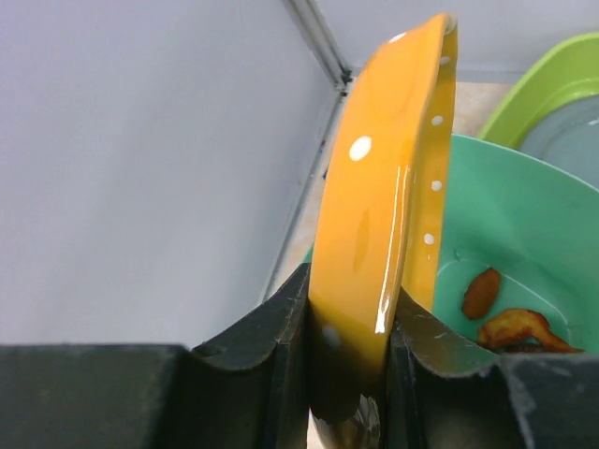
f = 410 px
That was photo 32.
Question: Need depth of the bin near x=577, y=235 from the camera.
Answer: 277 mm.

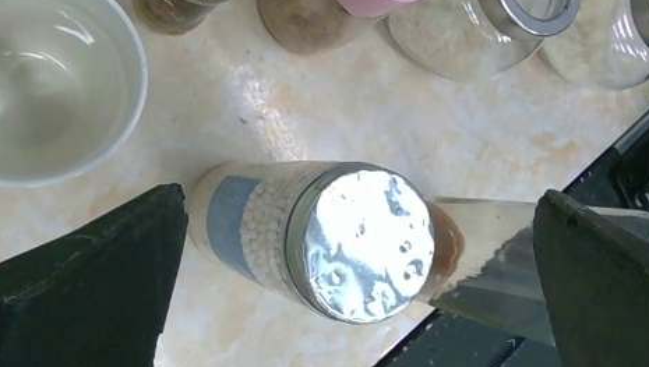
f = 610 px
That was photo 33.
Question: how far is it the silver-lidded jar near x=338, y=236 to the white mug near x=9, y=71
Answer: 195 mm.

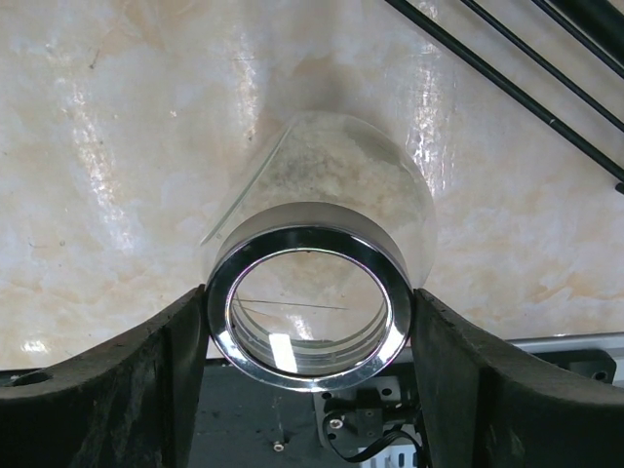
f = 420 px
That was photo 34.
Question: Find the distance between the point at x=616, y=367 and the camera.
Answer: 266 mm.

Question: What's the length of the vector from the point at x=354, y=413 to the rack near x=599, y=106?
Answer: 235 mm.

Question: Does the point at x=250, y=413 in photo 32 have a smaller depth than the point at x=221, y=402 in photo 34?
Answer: Yes.

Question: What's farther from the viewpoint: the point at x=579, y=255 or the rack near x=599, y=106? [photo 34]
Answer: The point at x=579, y=255.

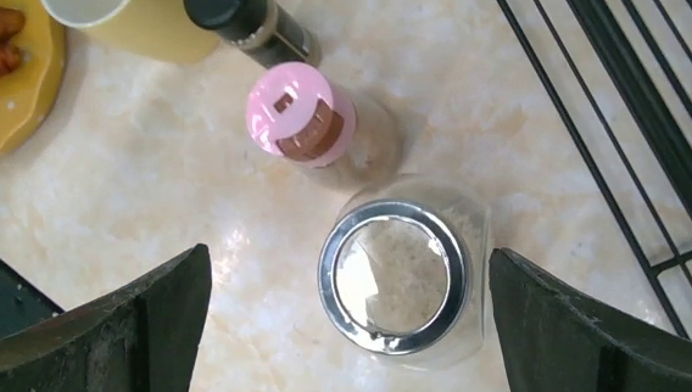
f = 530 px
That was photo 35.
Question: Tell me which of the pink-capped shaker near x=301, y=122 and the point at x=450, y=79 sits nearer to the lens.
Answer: The pink-capped shaker near x=301, y=122.

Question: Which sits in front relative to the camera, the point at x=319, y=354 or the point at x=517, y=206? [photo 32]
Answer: The point at x=319, y=354.

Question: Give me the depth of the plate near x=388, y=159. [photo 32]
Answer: 96 mm.

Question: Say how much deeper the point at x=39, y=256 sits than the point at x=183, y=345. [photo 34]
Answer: 137 mm.

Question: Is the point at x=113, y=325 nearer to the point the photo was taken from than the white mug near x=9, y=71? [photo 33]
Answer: Yes.

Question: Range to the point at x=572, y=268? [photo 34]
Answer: 246 mm.

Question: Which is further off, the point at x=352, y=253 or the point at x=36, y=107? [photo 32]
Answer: The point at x=36, y=107.

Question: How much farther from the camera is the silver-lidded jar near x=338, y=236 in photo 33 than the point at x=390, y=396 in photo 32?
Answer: 127 mm.

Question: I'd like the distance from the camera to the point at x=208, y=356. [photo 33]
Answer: 349 mm.

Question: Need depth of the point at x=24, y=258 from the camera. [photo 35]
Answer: 439 mm.

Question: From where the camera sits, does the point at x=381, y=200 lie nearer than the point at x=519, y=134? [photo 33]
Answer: Yes.

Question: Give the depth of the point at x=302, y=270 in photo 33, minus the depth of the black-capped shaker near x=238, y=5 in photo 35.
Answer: -61 mm.

